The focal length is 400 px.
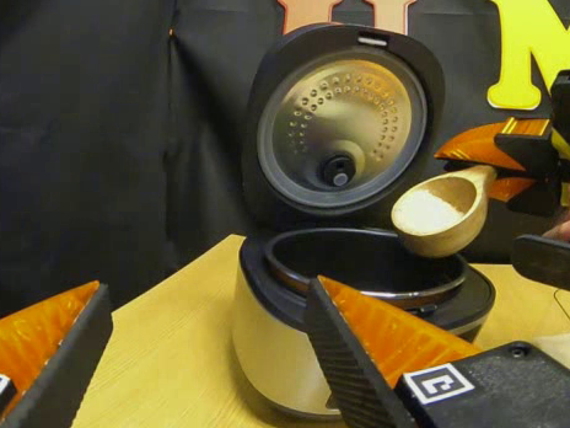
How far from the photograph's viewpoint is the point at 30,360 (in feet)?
0.273

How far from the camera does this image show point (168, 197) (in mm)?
929

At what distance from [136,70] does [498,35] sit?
0.784 meters

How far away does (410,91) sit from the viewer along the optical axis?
37.1 cm

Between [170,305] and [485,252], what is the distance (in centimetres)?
60.4

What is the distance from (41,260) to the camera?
74.2 cm

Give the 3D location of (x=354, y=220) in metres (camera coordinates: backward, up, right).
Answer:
(-0.437, -0.011, 0.078)

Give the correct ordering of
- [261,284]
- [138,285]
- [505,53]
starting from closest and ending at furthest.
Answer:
[261,284], [505,53], [138,285]

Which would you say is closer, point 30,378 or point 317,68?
point 30,378

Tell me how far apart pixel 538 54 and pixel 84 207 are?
1.009 metres

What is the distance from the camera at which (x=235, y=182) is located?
2.945 ft

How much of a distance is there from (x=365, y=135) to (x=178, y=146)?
600 millimetres

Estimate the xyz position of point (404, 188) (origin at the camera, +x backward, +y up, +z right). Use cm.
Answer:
(-43.6, 2.7, 13.7)

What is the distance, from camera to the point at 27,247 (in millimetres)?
711

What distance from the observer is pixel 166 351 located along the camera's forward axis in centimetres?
39.4

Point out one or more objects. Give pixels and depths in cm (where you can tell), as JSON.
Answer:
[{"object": "wooden spoon", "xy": [444, 210]}, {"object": "wooden table", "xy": [181, 420], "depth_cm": 29.1}, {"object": "rice cooker", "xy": [280, 348], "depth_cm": 26.0}]

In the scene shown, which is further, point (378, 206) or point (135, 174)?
point (135, 174)

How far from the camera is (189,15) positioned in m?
0.797
